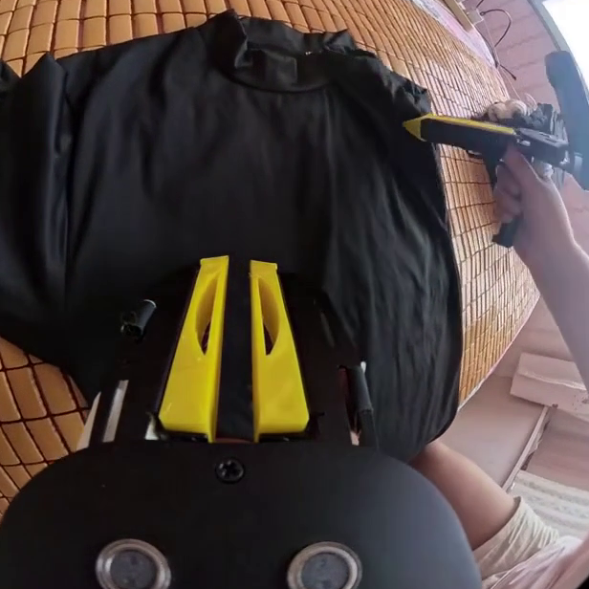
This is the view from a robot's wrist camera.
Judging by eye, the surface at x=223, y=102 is 161 mm from the camera.
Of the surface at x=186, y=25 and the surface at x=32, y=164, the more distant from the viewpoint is the surface at x=186, y=25.
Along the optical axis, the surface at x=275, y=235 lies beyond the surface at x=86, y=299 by 72 mm.
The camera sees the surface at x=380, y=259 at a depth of 263 mm.
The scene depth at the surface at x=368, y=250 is 254 mm.
